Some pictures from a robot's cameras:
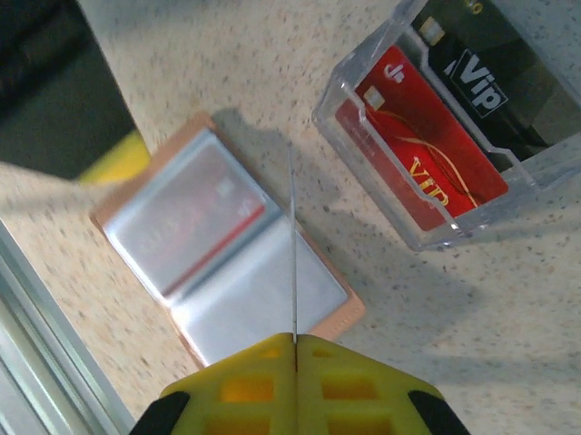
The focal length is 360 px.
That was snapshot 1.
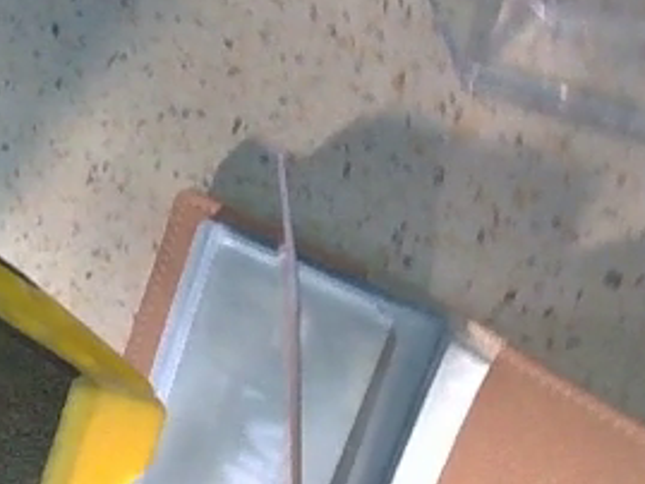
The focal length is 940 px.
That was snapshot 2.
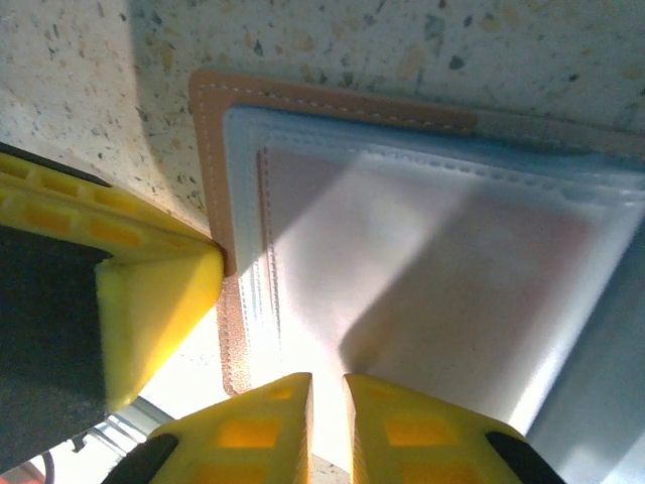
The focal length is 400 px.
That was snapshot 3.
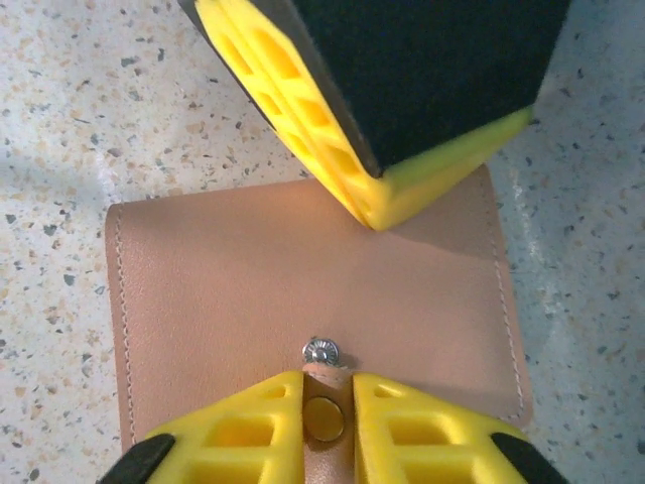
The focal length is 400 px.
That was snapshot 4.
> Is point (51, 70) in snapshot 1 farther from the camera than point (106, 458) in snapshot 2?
No
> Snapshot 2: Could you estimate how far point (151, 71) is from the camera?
26.3 centimetres
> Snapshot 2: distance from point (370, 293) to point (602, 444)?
6.0 centimetres
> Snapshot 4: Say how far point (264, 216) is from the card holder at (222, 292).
2.3 centimetres
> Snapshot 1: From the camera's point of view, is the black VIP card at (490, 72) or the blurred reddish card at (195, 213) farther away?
The blurred reddish card
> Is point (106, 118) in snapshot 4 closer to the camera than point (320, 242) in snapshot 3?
No
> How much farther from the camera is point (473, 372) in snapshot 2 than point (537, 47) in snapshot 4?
14.7 centimetres
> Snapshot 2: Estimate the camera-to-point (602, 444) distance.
19.8 centimetres
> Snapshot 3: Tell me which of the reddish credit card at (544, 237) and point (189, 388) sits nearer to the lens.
The reddish credit card at (544, 237)
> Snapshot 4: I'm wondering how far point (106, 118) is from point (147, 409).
8.9 centimetres
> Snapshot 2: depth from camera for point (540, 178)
21.1 centimetres
